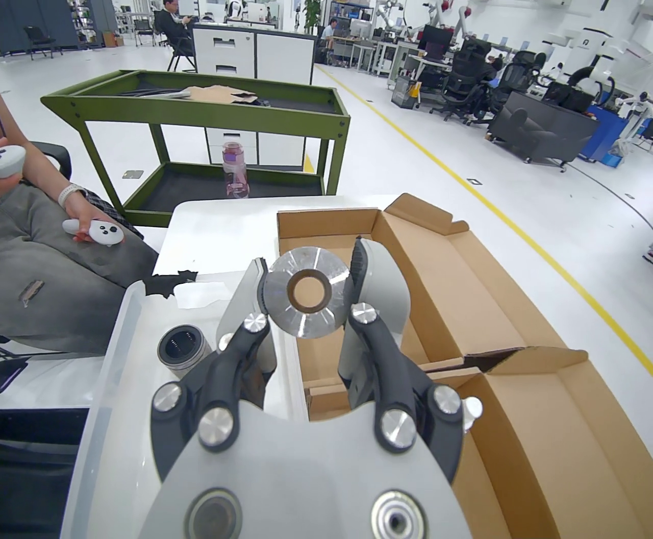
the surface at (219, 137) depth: 1.83 metres
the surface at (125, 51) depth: 4.45 metres
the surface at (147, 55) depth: 4.31 metres
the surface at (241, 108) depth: 0.53 metres
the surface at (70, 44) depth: 4.22 metres
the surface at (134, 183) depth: 1.69 metres
